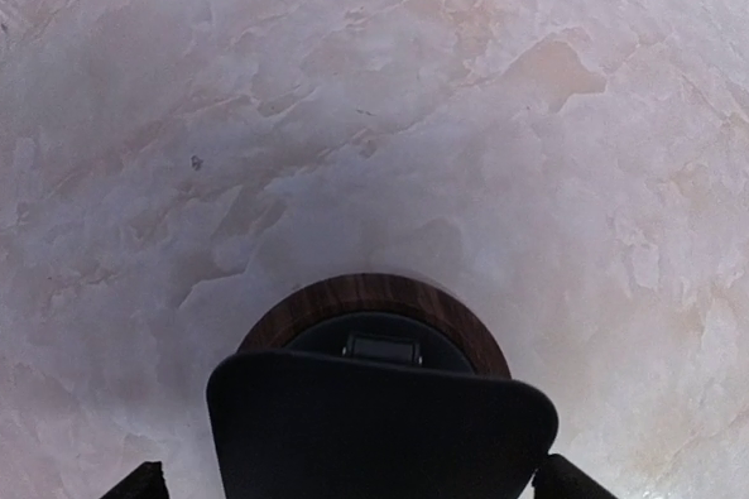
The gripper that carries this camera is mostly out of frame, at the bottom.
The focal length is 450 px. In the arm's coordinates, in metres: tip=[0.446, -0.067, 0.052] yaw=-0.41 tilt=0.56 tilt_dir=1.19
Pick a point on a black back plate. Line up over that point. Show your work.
Black back plate: at (377, 457)
Where the gripper would land: (351, 488)
Error right in the picture ~ 0.006 m
Error up in the picture ~ 0.011 m
Picture right, in the arm's axes = (cos(yaw), sin(yaw)) = (cos(-0.41), sin(-0.41)) = (0.917, -0.399)
Picture up, in the arm's axes = (-sin(yaw), cos(yaw)) = (0.399, 0.917)
Move = error right * picture right + error up * picture up = 0.006 * (0.917, -0.399) + 0.011 * (0.399, 0.917) = (0.010, 0.008) m
Target = tip + move = (0.446, -0.067) + (0.010, 0.008) = (0.456, -0.059) m
Length of the move = sqrt(0.010**2 + 0.008**2) = 0.013 m
Lined up before the move (within 0.02 m)? 0.013 < 0.02, so yes
